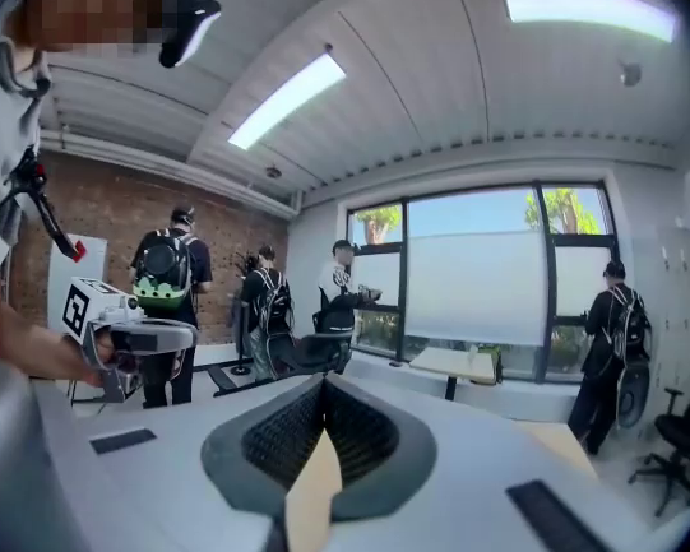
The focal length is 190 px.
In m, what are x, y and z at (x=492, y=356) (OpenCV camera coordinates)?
(1.518, 0.796, 1.638)

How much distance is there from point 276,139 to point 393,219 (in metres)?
1.786

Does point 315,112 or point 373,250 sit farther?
point 373,250

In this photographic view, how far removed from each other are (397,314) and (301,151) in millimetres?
2356

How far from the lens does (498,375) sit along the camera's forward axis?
5.186ft

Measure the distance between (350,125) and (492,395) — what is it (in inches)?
117.74

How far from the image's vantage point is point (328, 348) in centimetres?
79.2

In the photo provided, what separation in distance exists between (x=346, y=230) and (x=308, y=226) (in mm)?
659

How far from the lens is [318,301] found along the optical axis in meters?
2.862

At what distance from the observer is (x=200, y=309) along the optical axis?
2.125 m

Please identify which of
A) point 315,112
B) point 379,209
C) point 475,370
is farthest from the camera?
point 379,209

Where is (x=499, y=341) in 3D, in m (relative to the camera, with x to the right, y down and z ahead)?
(1.757, 0.714, 1.829)

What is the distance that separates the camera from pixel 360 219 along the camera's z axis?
2.903m

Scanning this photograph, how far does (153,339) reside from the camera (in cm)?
18.4

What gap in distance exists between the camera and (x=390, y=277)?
255.3 cm

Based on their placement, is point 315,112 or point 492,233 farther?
point 492,233

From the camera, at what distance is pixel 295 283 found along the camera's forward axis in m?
3.134

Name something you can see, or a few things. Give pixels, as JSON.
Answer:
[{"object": "windows", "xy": [495, 288]}]
